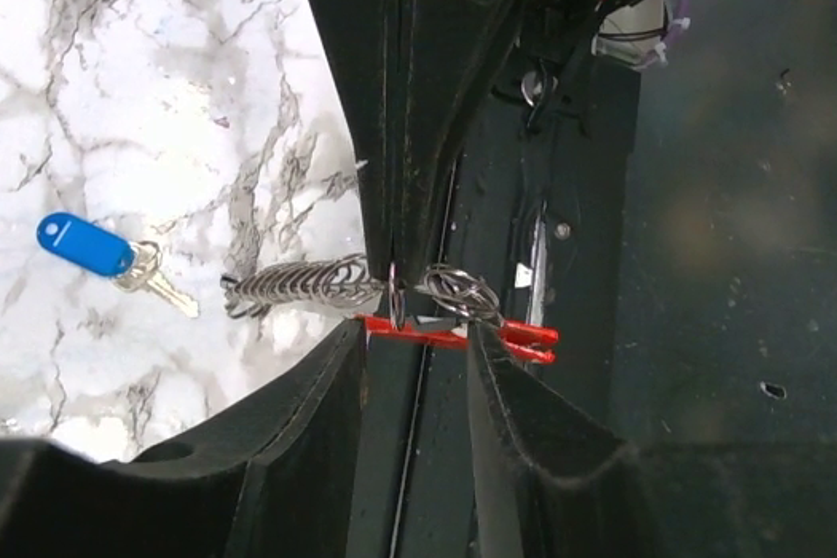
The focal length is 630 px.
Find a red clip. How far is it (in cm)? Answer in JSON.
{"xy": [530, 338], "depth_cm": 21.9}
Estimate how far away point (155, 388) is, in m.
0.323
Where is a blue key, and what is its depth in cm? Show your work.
Location: (66, 235)
Endpoints: (40, 223), (130, 266)
Size in the image = √((130 - 40)² + (266 - 223)²) = 100 px
True size ≈ 5.0 cm
Distance from the camera = focal length · true size / size in the image = 630 · 5.0 / 100 = 31.5 cm
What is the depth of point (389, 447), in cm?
35.7
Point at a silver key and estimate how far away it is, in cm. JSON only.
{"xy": [144, 275], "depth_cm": 33.1}
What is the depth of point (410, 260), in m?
0.152
